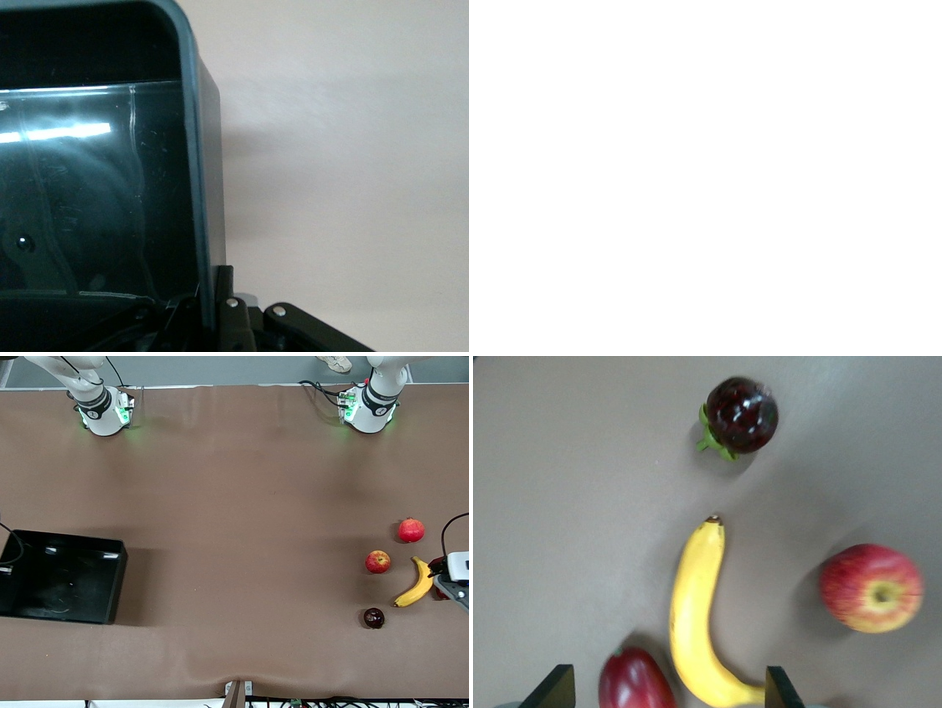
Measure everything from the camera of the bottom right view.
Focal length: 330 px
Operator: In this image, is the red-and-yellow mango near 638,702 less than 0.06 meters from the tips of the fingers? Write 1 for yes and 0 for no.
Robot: 0
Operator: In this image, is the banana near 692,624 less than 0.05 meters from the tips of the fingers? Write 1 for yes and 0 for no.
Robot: 0
